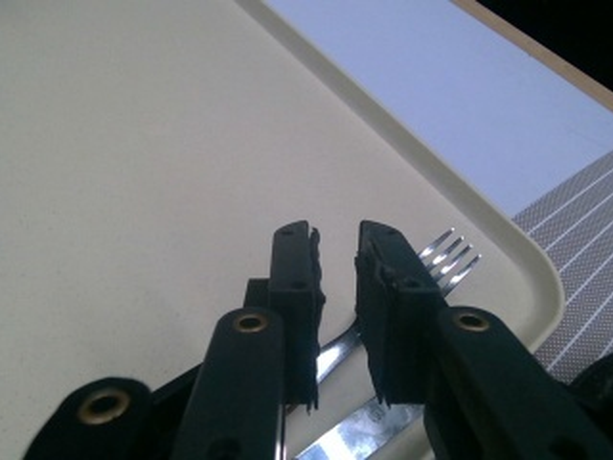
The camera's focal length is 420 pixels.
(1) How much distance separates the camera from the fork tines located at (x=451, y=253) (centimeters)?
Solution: That's 20.6 centimeters.
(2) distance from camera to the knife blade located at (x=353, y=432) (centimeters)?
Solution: Roughly 14.4 centimeters from the viewpoint.
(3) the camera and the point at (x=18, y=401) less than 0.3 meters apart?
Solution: yes
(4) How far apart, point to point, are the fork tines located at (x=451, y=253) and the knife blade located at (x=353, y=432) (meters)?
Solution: They're about 0.101 meters apart.
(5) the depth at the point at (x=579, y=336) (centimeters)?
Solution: 20.2 centimeters or so.
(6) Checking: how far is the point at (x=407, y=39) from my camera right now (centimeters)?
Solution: Depth: 35.2 centimeters.
